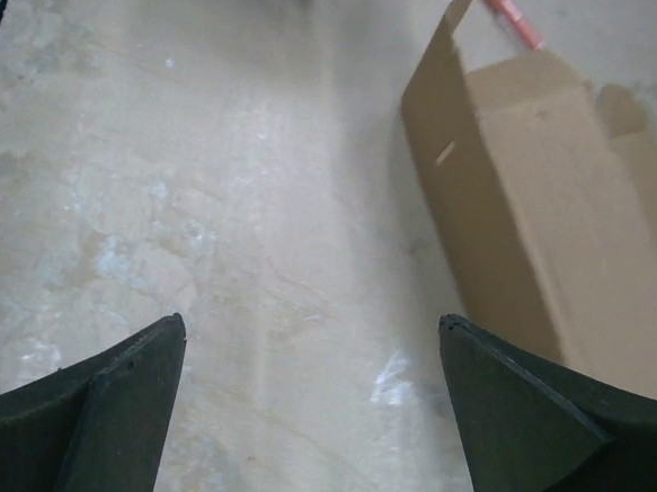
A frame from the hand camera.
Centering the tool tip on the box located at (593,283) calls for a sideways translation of 11.3 centimeters right.
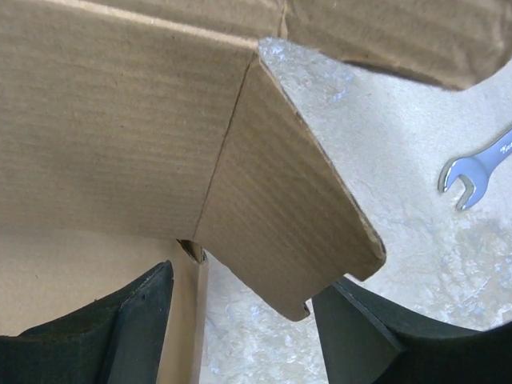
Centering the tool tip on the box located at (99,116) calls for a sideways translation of 3.2 centimeters left.
